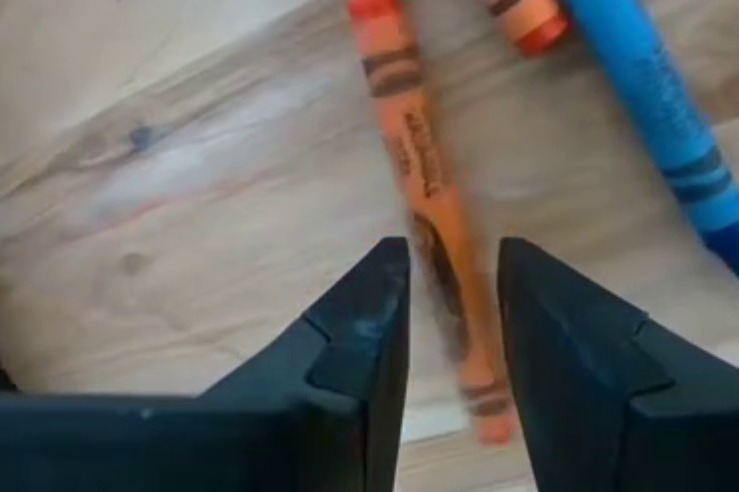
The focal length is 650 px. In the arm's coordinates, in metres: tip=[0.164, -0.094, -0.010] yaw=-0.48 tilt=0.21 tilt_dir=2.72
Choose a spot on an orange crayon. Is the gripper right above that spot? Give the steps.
Orange crayon: pixel (419, 164)
Going straight down, the gripper lands at: (463, 266)
Gap right in the image ≈ -0.007 m
Gap up in the image ≈ 0.019 m
Image right, in the arm's axes = (cos(yaw), sin(yaw)) = (cos(-0.48), sin(-0.48)) = (0.887, -0.462)
Image up, in the arm's axes = (-sin(yaw), cos(yaw)) = (0.462, 0.887)
Move = gap right · image right + gap up · image up = -0.007 · (0.887, -0.462) + 0.019 · (0.462, 0.887) = (0.003, 0.020) m
New position = tip + move = (0.164, -0.094) + (0.003, 0.020) = (0.167, -0.074) m
Length of the move = √(0.003² + 0.020²) = 0.02022 m
Lined up (within 0.02 m)? 0.02022 ≥ 0.02, so no
